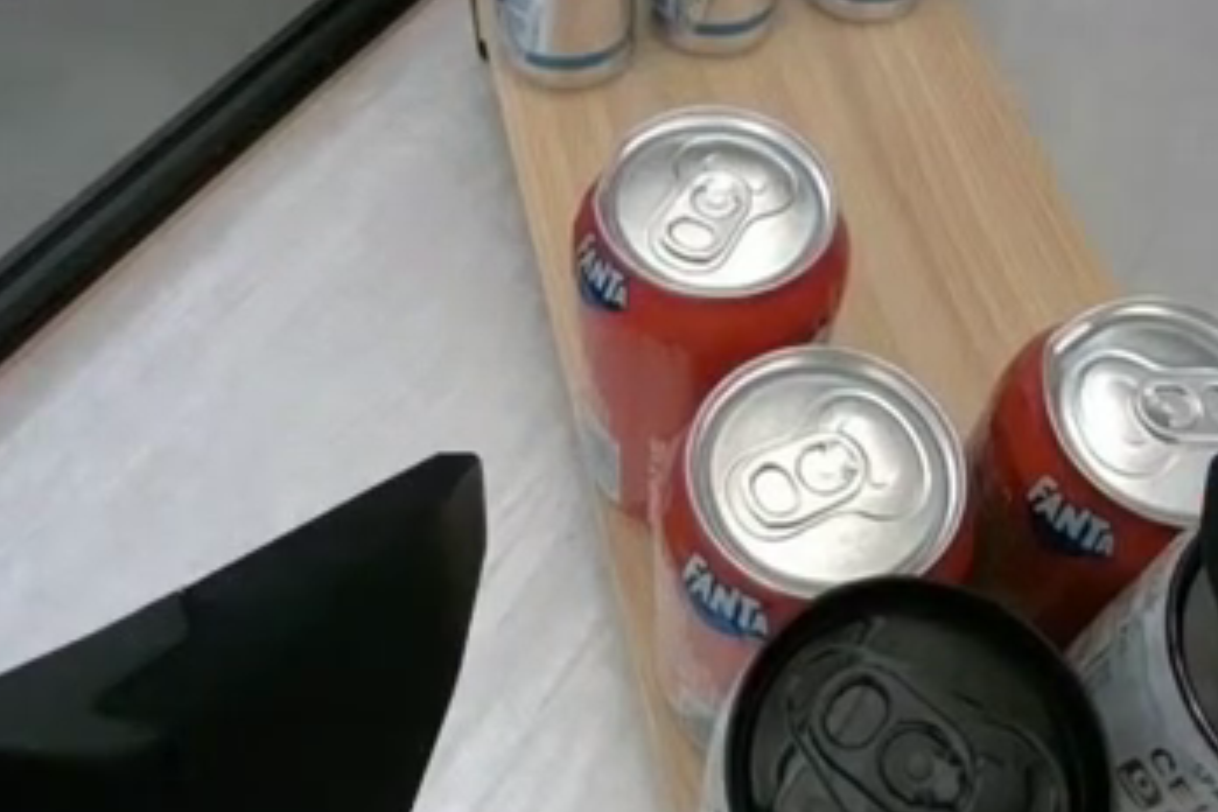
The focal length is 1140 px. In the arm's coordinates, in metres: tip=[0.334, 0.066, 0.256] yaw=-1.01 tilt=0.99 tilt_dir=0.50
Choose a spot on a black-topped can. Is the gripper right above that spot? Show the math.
Black-topped can: at (904, 803)
Going straight down, the gripper lands at: (763, 699)
Gap right in the image ≈ 0.019 m
Gap up in the image ≈ -0.013 m
Image right, in the arm's axes = (cos(yaw), sin(yaw)) = (cos(-1.01), sin(-1.01)) = (0.532, -0.847)
Image up, in the arm's axes = (-sin(yaw), cos(yaw)) = (0.847, 0.532)
Move = gap right × image right + gap up × image up = 0.019 × (0.532, -0.847) + (-0.013) × (0.847, 0.532) = (-0.001, -0.023) m
New position = tip + move = (0.334, 0.066) + (-0.001, -0.023) = (0.333, 0.043) m
Distance to move = √((-0.001)² + (-0.023)²) = 0.023 m
Lined up (within 0.02 m)? 0.023 ≥ 0.02, so no
